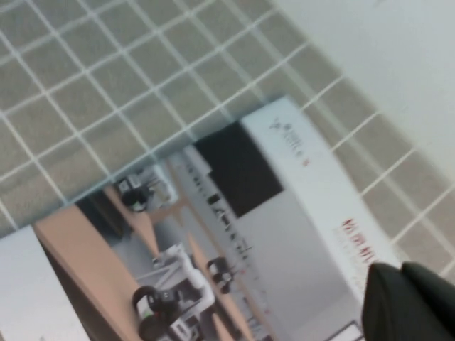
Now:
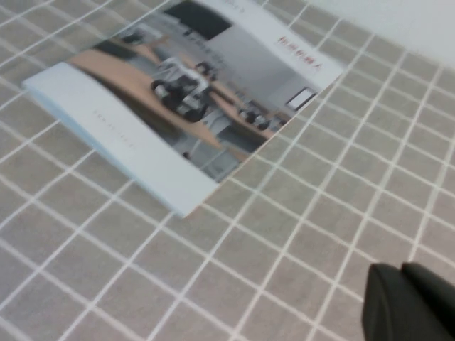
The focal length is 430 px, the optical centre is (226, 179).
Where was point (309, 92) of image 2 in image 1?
[357, 332]
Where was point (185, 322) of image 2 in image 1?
out of view
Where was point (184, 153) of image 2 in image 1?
out of view
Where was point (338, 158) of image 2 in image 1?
out of view
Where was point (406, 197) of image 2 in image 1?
out of view
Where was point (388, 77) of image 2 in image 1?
out of view
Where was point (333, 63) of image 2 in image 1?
hidden
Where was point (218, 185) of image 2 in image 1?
out of view
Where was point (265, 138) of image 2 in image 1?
out of view
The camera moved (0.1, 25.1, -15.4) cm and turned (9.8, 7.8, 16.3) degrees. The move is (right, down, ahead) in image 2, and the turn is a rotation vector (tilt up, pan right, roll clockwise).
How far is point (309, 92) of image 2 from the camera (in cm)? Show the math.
Same point in image 1: (357, 332)
Lens distortion: small
Corrected for the turn = (357, 332) rotated by (-9.8, -7.8, -16.3) degrees = (352, 374)
Parallax in y = 374 - 92 = 282 px
Pixels from centre = 374 - 179 = 195 px
Depth = (focal length * move down - pixels from centre * move ahead) / parallax = (430 * 25.1 - 195 * (-15.4)) / 282 = (10793 - (-3003)) / 282 = 13796 / 282 = 48.9 cm
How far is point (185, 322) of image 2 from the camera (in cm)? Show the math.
Same point in image 1: out of view, so can't triangulate
Estimated depth ~ 31.7 cm
